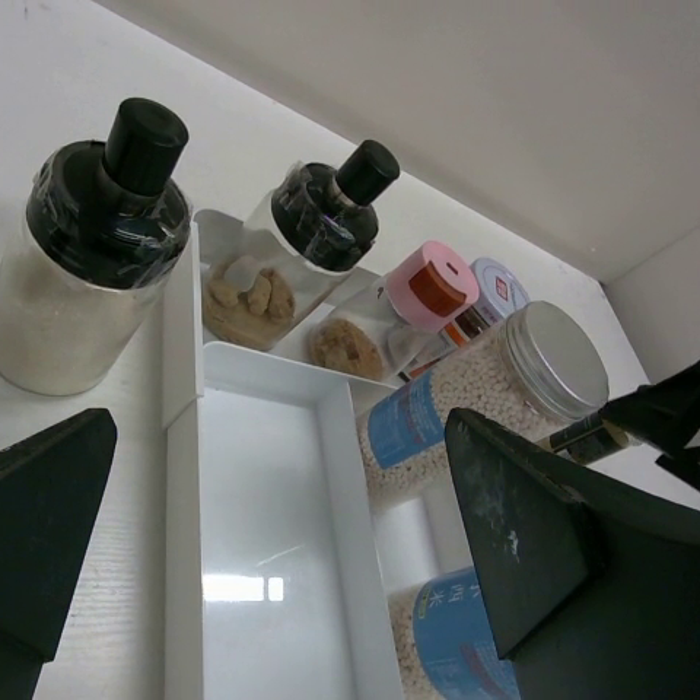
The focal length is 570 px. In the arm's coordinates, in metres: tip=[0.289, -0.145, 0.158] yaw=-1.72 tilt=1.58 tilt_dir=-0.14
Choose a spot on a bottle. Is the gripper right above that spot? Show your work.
Bottle: pixel (96, 247)
Going straight down, the gripper lands at: (92, 579)
Offset right in the image ≈ -0.053 m
Offset up in the image ≈ 0.076 m
Image right, in the arm's axes = (cos(yaw), sin(yaw)) = (cos(-1.72), sin(-1.72)) = (-0.149, -0.989)
Image up, in the arm's axes = (-sin(yaw), cos(yaw)) = (0.989, -0.149)
Move = offset right × image right + offset up × image up = -0.053 × (-0.149, -0.989) + 0.076 × (0.989, -0.149) = (0.083, 0.041) m
New position = tip + move = (0.289, -0.145) + (0.083, 0.041) = (0.372, -0.104) m
Length of the move = √(0.083² + 0.041²) = 0.093 m
Lined up (within 0.02 m)? 0.093 ≥ 0.02, so no
